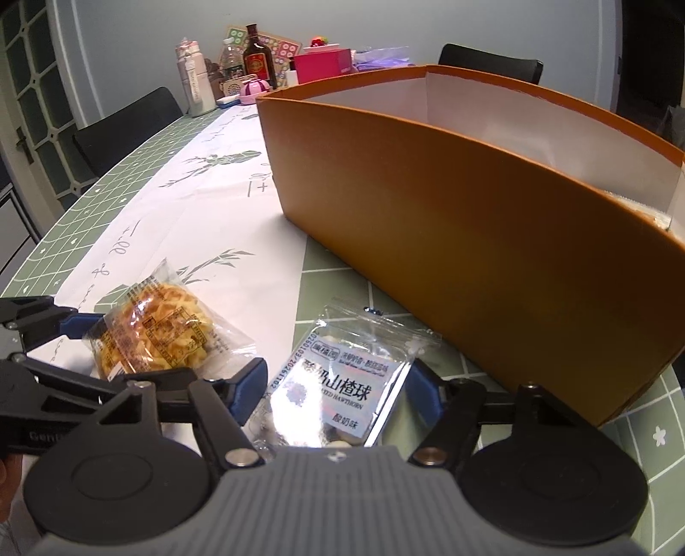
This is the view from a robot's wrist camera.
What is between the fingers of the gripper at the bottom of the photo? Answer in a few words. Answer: A shiny plastic packet with a printed label
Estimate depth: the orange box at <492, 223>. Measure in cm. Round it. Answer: 11
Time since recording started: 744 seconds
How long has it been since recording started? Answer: It has been 744 seconds since recording started.
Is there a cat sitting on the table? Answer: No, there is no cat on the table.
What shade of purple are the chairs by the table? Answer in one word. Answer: Black
